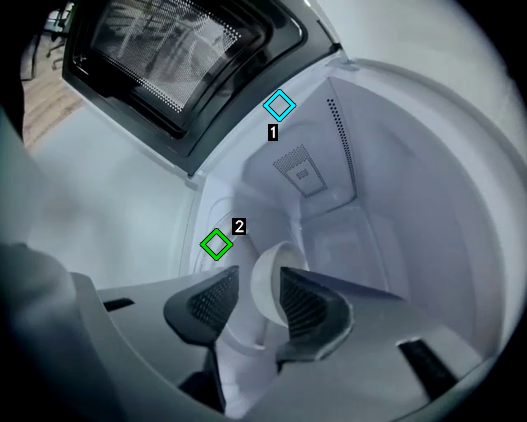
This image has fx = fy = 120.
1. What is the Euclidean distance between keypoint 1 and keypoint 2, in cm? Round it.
16
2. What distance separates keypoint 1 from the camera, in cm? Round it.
10
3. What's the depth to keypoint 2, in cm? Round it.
13
